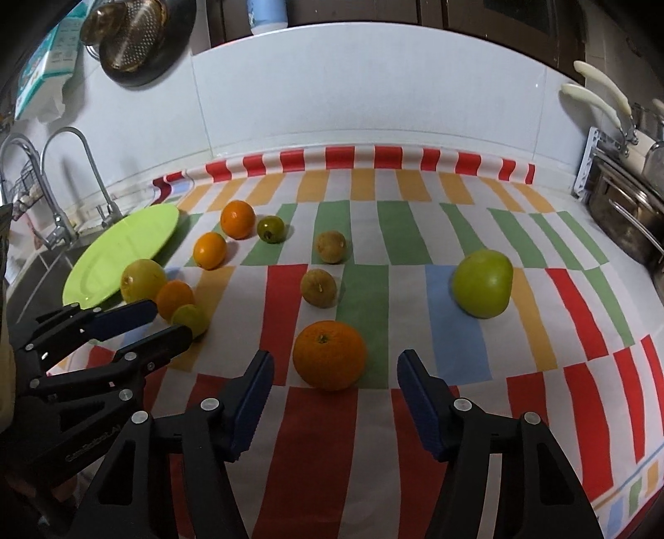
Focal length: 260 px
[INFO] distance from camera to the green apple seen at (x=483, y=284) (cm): 14.8
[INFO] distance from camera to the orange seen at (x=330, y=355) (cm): 12.9
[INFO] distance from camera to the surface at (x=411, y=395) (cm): 9.5
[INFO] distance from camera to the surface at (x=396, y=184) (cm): 32.8
